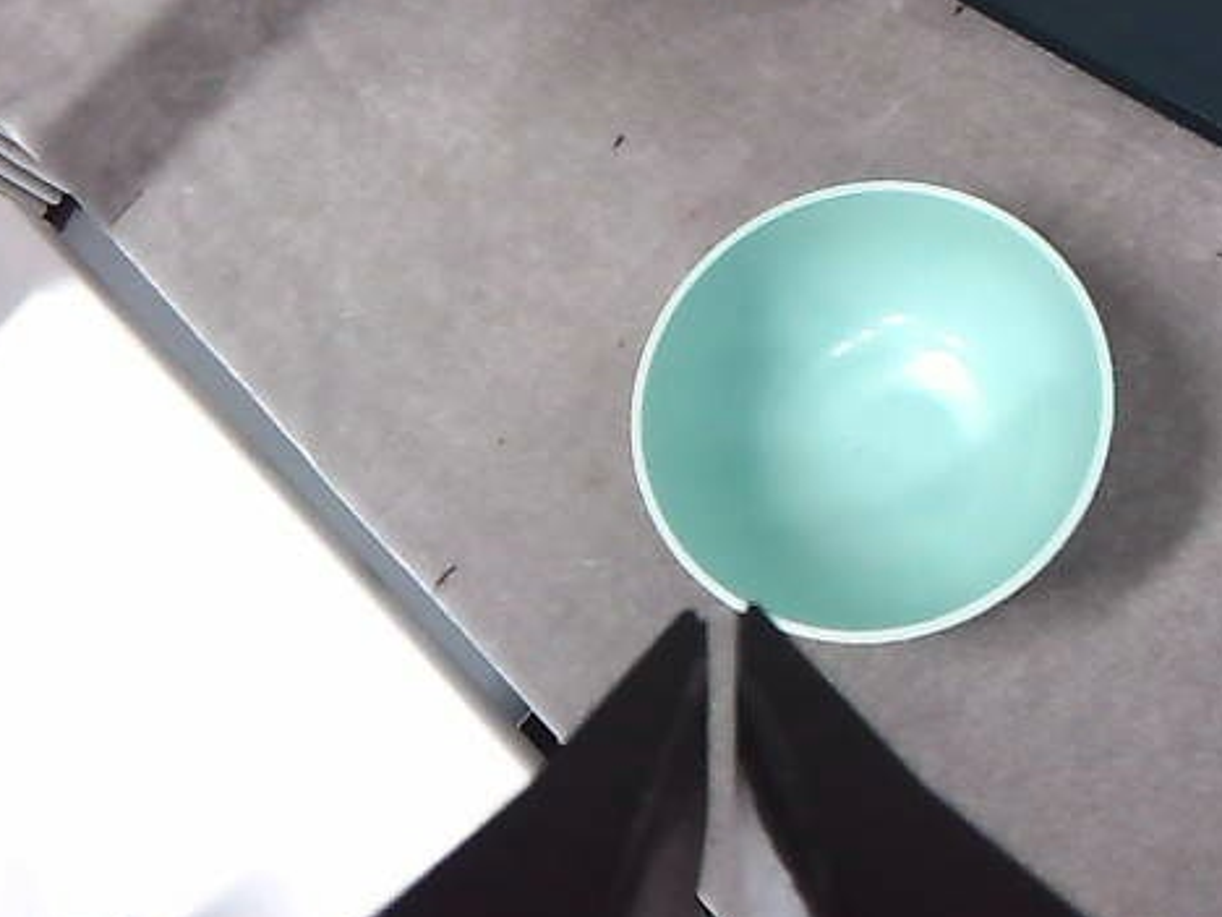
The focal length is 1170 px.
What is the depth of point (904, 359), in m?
0.350
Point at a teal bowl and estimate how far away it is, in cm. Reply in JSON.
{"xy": [870, 401], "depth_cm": 35.0}
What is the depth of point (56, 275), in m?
0.474
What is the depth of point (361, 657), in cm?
37.1
